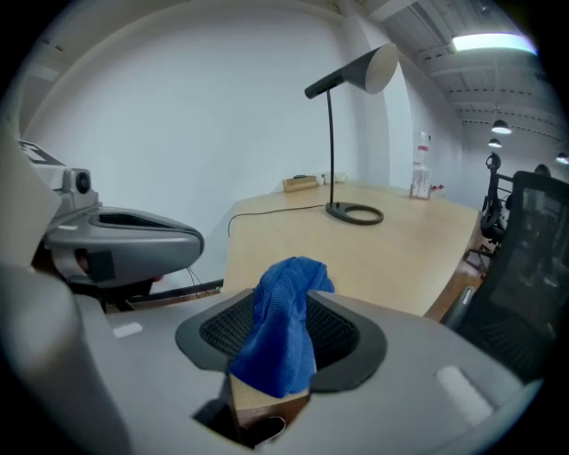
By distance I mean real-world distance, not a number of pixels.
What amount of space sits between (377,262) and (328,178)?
938 mm

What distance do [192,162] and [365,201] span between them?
3.552 ft

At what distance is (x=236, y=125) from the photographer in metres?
0.777

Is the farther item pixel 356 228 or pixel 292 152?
pixel 292 152

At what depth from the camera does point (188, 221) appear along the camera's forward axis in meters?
0.919

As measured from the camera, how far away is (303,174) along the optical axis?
1.039 m

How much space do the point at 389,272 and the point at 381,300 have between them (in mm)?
69

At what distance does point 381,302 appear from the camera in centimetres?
14.8

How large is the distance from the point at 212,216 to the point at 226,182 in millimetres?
278

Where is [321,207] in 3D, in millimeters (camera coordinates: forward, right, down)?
(549, 165, -85)

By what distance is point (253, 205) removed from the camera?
2.477 feet

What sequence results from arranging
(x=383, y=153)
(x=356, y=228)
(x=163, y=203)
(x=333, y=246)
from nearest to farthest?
(x=333, y=246)
(x=356, y=228)
(x=163, y=203)
(x=383, y=153)

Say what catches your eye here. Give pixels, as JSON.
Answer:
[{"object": "chair", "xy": [524, 267]}, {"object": "cloth", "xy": [284, 329]}]

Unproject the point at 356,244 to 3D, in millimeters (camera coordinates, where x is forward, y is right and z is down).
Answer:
(285, 169, 40)

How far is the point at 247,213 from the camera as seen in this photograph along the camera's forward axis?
62.4cm

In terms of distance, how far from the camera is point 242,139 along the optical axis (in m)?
0.824

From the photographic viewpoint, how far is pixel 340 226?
0.376m

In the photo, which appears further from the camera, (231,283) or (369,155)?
(369,155)
